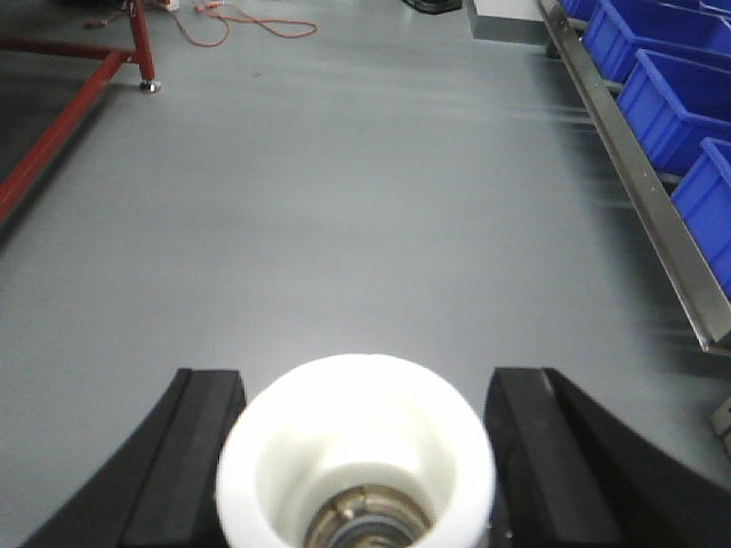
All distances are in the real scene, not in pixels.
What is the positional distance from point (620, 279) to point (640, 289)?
2.32 inches

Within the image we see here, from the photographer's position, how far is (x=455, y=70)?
2.574m

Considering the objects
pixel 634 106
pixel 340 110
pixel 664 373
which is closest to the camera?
pixel 664 373

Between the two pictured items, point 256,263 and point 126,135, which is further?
point 126,135

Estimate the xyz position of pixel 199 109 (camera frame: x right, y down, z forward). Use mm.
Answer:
(-620, -547, 2135)

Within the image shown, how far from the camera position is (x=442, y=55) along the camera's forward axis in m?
2.669

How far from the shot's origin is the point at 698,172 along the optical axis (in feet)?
4.525

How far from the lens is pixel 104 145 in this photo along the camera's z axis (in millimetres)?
1917

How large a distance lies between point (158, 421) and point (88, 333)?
1427mm

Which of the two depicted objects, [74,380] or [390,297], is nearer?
[74,380]

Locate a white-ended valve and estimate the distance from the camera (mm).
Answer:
(355,446), 119 mm

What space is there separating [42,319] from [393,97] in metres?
1.518

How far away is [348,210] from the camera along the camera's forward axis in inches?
70.27

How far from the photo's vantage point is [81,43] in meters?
2.351

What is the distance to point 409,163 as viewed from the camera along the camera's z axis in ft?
6.562

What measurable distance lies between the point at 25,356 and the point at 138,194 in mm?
607

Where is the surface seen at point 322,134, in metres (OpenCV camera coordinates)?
(-0.160, -0.445, 2.090)

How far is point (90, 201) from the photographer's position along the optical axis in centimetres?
171.9
